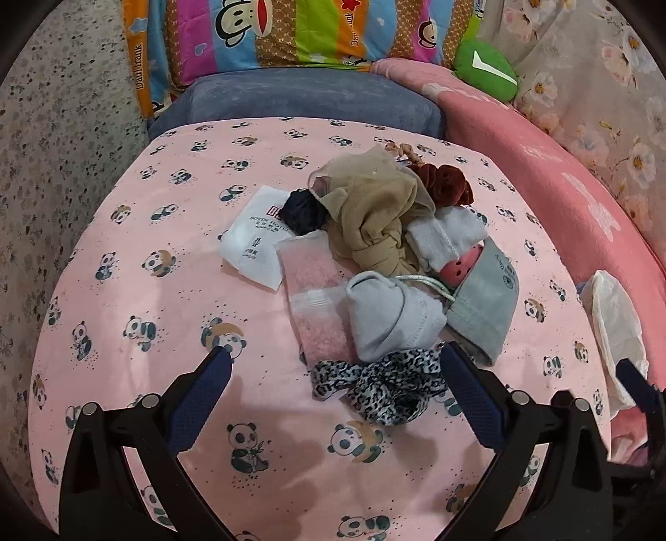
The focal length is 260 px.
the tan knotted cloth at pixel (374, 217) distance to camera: 16.1cm.
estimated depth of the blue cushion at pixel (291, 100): 47.3cm.
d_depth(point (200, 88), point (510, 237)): 24.4cm.
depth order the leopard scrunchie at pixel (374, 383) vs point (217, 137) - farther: Point (217, 137).
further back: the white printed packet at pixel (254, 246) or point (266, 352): The white printed packet at pixel (254, 246).
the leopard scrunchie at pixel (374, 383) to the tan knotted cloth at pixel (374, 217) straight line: 10.3cm.
